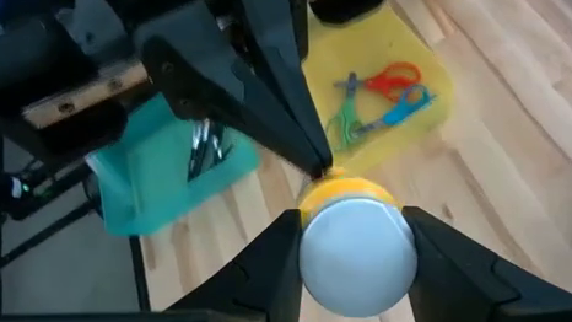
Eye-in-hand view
For the surface at (363, 92) and the surface at (252, 36), how much farther from the camera is the first? Roughly is fine.
41 cm
I need the actual distance from the surface at (80, 146) to the surface at (363, 92), not the on-screen one. Roughly is fine.
44 cm
How far is the surface at (559, 121) beyond the surface at (80, 146) as seen from the camera? Roughly is fine.
25 cm
Depth-wise, which is further back, the surface at (43, 247) or the surface at (541, 14)?
The surface at (43, 247)
How far is the surface at (405, 162) from where the picture was taken? Roughly is fine.
50 cm
